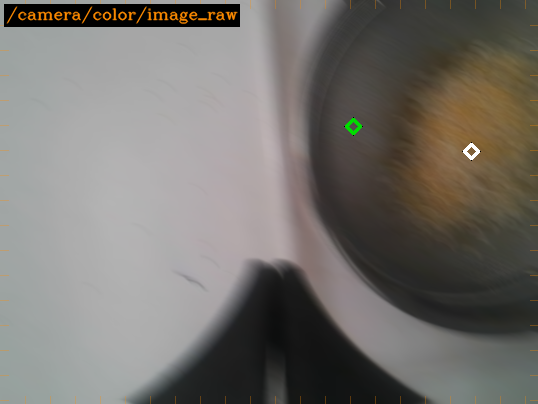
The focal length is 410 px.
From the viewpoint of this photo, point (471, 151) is 23.9 centimetres away.
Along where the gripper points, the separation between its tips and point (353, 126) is 15.0 centimetres.
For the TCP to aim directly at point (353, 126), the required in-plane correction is 5.1 centimetres right and 1.5 centimetres up.
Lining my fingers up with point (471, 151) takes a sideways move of 11.4 centimetres right.
